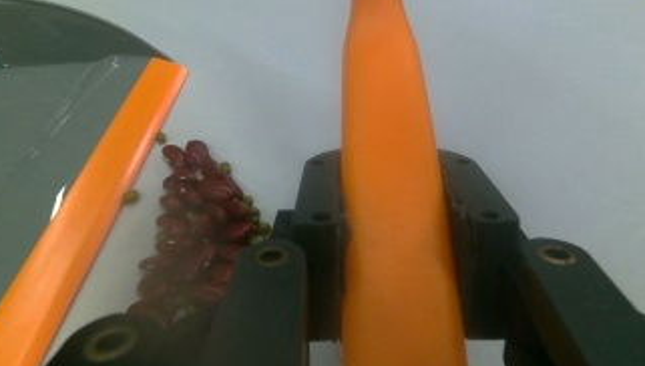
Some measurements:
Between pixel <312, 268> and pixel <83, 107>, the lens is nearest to pixel <312, 268>.
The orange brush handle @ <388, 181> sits 3.6 in from the camera.
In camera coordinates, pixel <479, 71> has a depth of 8.6 in.
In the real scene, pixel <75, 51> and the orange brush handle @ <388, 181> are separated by 7.5 in, point to point.
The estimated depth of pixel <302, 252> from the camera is 2.9 in.
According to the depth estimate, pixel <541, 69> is 8.8 in from the camera.
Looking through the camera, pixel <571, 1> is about 10.4 in away.
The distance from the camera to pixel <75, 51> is 8.4 in.
